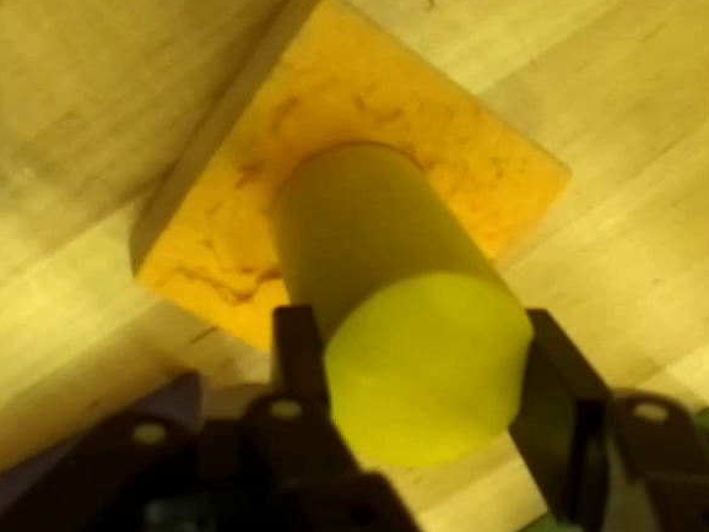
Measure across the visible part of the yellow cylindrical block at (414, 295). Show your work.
True size ≈ 3.1 cm
Opposite edges: (320, 330), (492, 268)
Size in pixels = √((492 − 320)² + (330 − 268)²) = 183 px
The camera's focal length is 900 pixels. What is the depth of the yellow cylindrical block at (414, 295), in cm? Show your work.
Depth = focal length × true size / size in pixels = 900 × 3.1 / 183 = 15.2 cm
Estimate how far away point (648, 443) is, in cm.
11.9
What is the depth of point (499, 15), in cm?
20.8
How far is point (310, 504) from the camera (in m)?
0.097
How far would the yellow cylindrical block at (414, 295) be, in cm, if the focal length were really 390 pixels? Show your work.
Depth = focal length × true size / size in pixels = 390 × 3.1 / 183 = 6.6 cm
